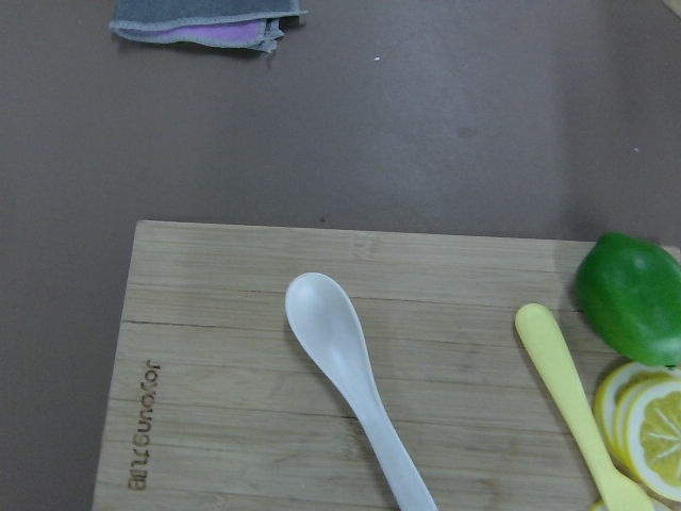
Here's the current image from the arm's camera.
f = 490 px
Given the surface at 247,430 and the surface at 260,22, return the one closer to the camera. The surface at 247,430.
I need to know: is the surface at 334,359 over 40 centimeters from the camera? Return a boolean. False
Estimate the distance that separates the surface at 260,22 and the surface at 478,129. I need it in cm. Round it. 17 centimeters.
